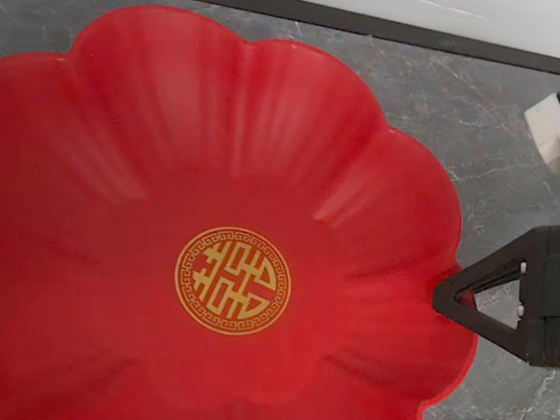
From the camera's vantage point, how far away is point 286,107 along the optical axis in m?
0.35

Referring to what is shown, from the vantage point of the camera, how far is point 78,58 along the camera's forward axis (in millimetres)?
303

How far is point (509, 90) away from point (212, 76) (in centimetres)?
28.0

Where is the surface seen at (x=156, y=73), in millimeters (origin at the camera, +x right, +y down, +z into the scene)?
(-56, -63, 329)

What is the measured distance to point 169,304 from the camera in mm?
314

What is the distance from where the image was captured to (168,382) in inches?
11.57

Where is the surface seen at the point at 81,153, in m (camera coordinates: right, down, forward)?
(-0.086, -0.023, 0.311)

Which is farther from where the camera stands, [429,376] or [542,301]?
[429,376]

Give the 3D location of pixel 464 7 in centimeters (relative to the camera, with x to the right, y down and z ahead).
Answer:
(16.8, -17.4, 49.9)

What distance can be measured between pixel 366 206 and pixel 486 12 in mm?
273

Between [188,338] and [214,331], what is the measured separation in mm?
13

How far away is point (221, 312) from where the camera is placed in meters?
0.32

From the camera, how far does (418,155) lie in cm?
32.2

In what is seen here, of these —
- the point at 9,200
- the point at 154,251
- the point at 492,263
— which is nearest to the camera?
the point at 492,263

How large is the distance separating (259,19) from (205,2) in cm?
3.4

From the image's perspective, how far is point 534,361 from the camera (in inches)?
8.92

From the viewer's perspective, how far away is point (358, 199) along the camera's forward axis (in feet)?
1.14

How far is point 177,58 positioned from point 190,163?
0.167ft

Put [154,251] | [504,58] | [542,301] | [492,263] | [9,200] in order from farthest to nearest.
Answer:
1. [504,58]
2. [154,251]
3. [9,200]
4. [492,263]
5. [542,301]

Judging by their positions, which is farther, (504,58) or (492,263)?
(504,58)

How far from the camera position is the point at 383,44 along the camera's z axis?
0.46 meters

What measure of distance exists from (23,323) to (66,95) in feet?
0.32
